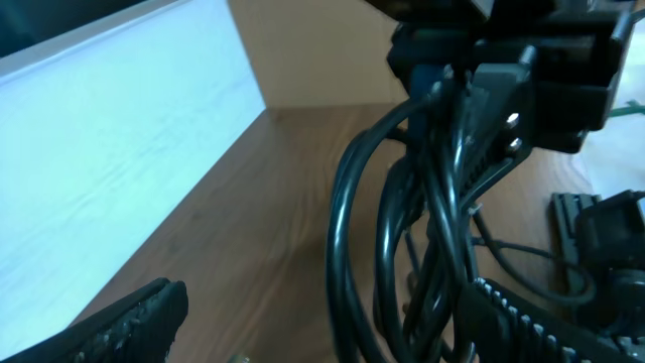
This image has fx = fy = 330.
What is the true 3D distance from the spot at (59, 235) to the spot at (504, 168)? Report lengths in millimetres.
657

Where along the depth axis is the spot at (504, 168), counting from the camera? Report lengths in millimetres.
165

the depth at the spot at (311, 291)? Report lengths in millimetres.
496

Give the range difference of the spot at (318, 206) relative to the spot at (337, 247). Report lengths in millimetres.
546

Tell me: the spot at (528, 279) or the spot at (59, 47), which is nearer the camera?
spot at (528, 279)

Could you work out the distance between the spot at (337, 247) and the spot at (59, 47)? Report lengths in millimetres.
672

Between the spot at (311, 291) and the spot at (528, 279), what's the distance? Report lengths in millimetres.
300

